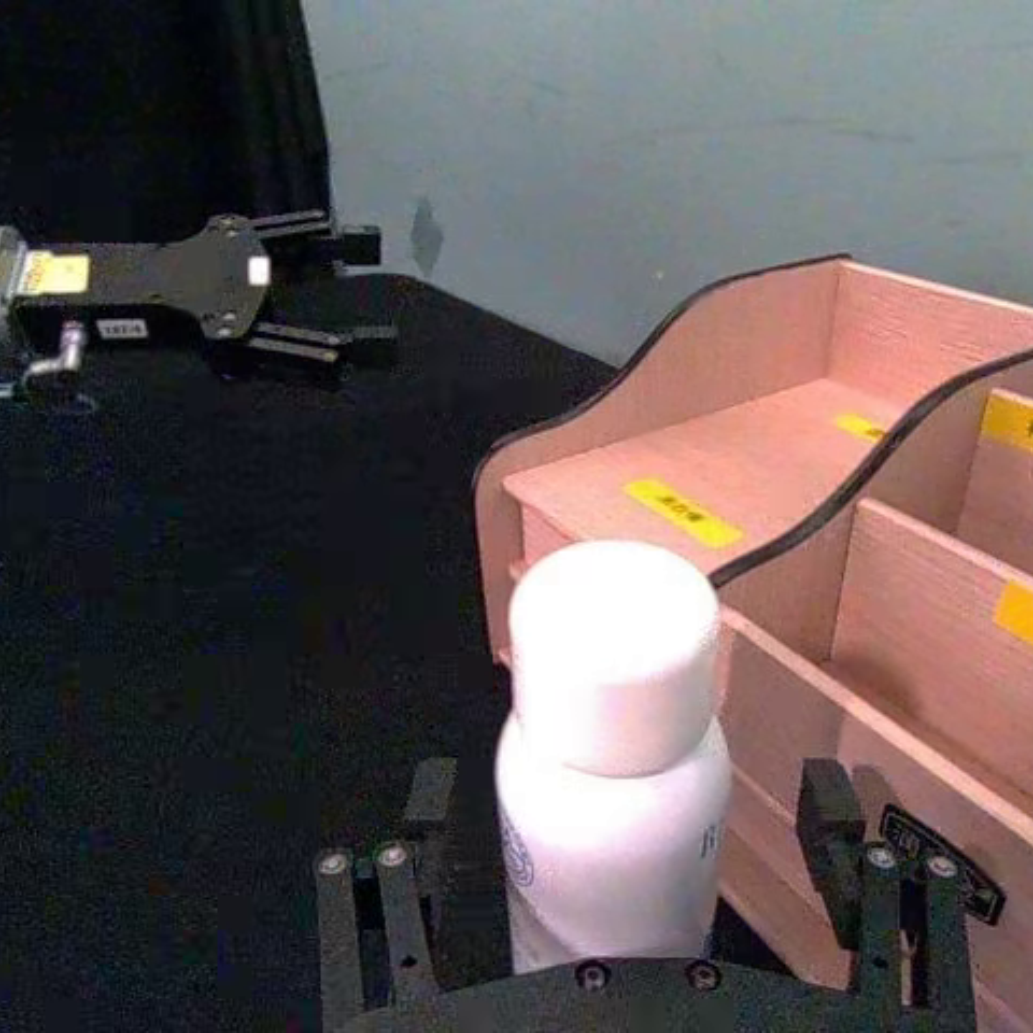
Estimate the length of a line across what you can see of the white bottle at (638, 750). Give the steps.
True size ≈ 4.1 cm
Endpoints: (497, 761), (724, 744)
Size in the image = sqrt((724 - 497)^2 + (761 - 744)^2) = 228 px
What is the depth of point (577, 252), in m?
0.642
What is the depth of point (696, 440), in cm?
33.4
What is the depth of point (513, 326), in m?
0.727
